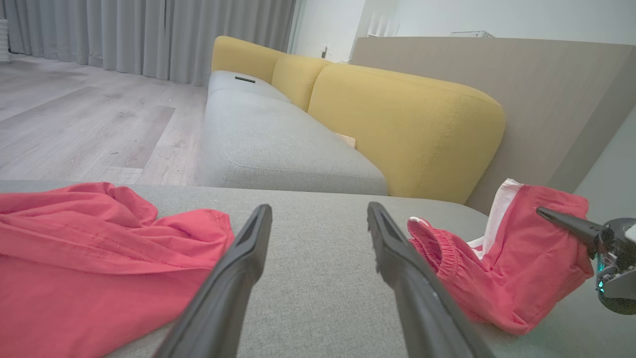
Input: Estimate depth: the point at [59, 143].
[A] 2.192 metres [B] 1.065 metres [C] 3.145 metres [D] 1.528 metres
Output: B
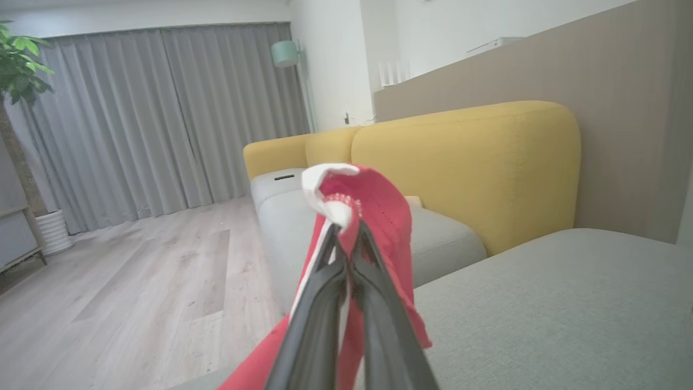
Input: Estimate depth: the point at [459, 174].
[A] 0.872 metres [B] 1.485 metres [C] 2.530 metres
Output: A
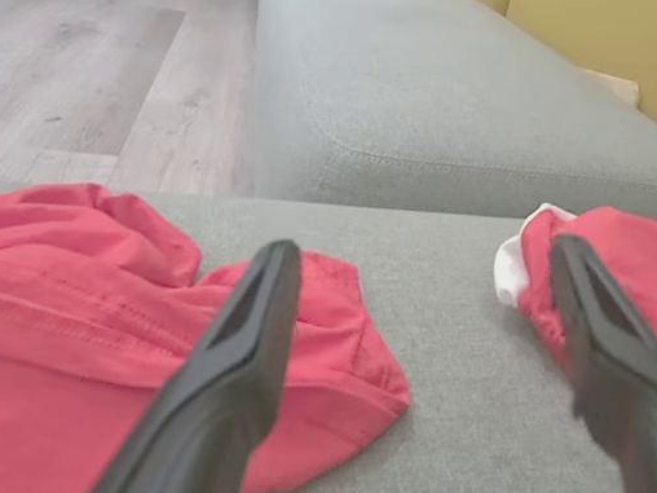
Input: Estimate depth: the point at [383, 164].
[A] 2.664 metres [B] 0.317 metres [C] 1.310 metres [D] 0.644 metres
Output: D
